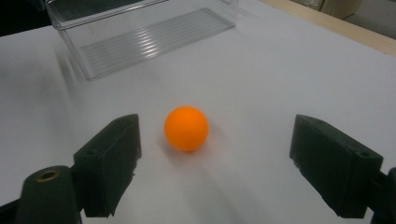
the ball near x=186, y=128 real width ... 0.038 m
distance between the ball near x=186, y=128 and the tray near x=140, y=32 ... 0.229 m
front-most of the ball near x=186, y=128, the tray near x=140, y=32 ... The ball
